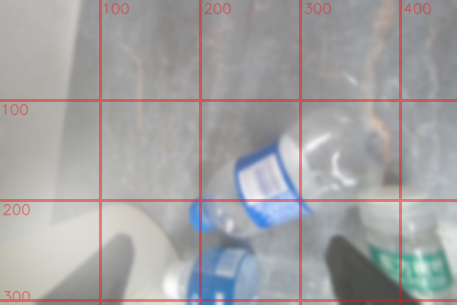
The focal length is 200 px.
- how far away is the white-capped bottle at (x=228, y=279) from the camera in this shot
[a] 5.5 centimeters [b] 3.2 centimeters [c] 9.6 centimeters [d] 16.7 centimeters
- d
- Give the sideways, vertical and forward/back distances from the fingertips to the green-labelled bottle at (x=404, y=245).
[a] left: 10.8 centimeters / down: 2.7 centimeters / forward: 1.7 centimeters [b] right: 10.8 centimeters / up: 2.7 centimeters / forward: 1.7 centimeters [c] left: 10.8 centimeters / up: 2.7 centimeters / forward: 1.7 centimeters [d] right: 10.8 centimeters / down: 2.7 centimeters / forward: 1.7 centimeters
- d
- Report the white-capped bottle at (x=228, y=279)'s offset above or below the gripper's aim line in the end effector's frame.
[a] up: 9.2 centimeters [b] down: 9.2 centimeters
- b
